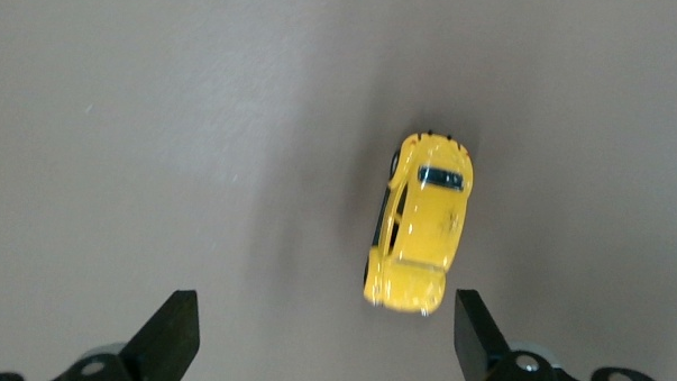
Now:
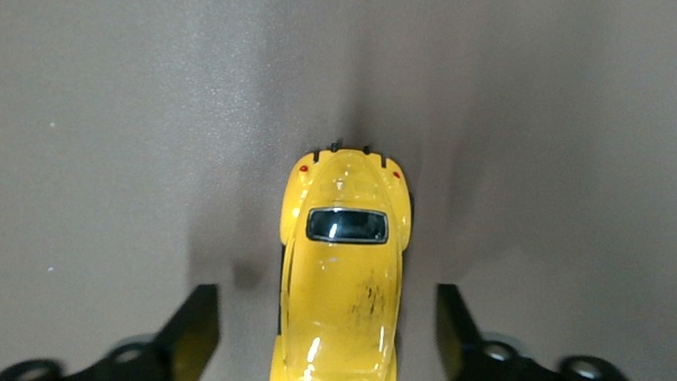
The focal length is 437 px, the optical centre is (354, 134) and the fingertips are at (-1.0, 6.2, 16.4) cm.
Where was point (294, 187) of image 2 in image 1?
[407, 151]
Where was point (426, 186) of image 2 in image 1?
[483, 163]
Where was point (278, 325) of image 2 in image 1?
[378, 227]
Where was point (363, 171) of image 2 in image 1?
[448, 149]
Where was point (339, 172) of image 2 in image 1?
[434, 147]
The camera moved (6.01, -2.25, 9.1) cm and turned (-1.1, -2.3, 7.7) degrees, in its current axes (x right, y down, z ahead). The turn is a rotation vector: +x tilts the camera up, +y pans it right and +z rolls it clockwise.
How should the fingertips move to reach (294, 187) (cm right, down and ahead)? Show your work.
In image 1: (407, 151)
Lens distortion: small
Corrected for the turn = (407, 151) rotated by (1.1, 2.3, -7.7) degrees = (426, 134)
Parallax in x = 426 − 294 = 132 px
Pixels from centre = 426 − 354 = 72 px
Depth = (focal length × move right − pixels from centre × move ahead) ÷ parallax = (437 × 6.01 − 72 × 9.1) ÷ 132 = (2626.37 − 655.2) ÷ 132 = 1971.17 ÷ 132 = 14.9 cm
Right of the camera = (x − centre x) × depth ÷ focal length = (294 − 354) × 14.9 ÷ 437 = -2.0 cm
Down from the camera = (y − centre y) × depth ÷ focal length = (187 − 134) × 14.9 ÷ 437 = 1.8 cm
Offset = (right, down, depth) − fingertips = (-2.0, 1.8, 14.9) − (-1.0, 6.2, 16.4) = (-1.0, -4.4, -1.5) cm
If I closed now, would that point be between the fingertips? no
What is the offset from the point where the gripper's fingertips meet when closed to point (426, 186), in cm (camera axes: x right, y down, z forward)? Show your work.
In image 1: (483, 163)
Lens distortion: small
Corrected for the turn = (483, 163) rotated by (1.1, 2.3, -7.7) degrees = (504, 136)
Parallax in x = 504 − 426 = 78 px
Pixels from centre = 504 − 354 = 150 px
Depth = (focal length × move right − pixels from centre × move ahead) ÷ parallax = (437 × 6.01 − 150 × 9.1) ÷ 78 = (2626.37 − 1365) ÷ 78 = 1261.37 ÷ 78 = 16.2 cm
Right of the camera = (x − centre x) × depth ÷ focal length = (426 − 354) × 16.2 ÷ 437 = 2.7 cm
Down from the camera = (y − centre y) × depth ÷ focal length = (186 − 134) × 16.2 ÷ 437 = 1.9 cm
Offset = (right, down, depth) − fingertips = (2.7, 1.9, 16.2) − (-1.0, 6.2, 16.4) = (3.7, -4.3, -0.2) cm
If I closed now, would that point be between the fingertips? no
